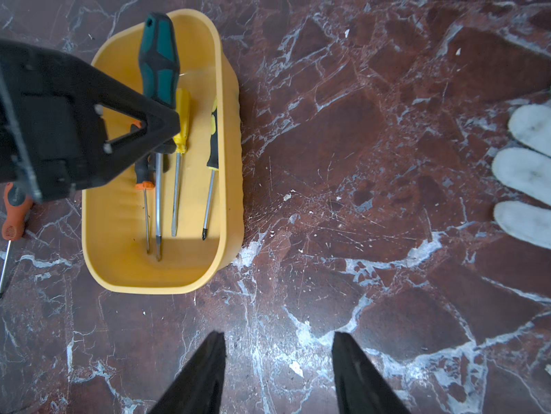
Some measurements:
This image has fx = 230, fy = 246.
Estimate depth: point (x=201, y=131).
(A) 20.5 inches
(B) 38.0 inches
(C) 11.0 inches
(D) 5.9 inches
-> C
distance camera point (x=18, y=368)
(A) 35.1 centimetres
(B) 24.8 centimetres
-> A
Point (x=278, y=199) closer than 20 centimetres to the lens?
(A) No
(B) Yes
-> A
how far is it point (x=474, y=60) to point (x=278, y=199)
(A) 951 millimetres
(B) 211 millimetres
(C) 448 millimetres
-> B
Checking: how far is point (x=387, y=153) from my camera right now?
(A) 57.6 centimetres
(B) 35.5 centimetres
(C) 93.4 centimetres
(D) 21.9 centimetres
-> D
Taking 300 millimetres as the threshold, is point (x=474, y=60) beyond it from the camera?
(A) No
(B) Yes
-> A
